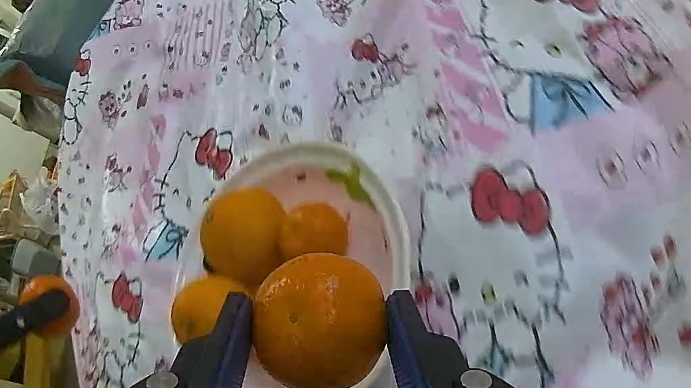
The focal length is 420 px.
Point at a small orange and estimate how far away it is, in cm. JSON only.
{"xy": [314, 227], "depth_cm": 24.6}
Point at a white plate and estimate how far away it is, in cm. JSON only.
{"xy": [300, 173], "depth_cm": 29.4}
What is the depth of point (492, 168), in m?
0.207
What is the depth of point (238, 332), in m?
0.100
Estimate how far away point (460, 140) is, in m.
0.226
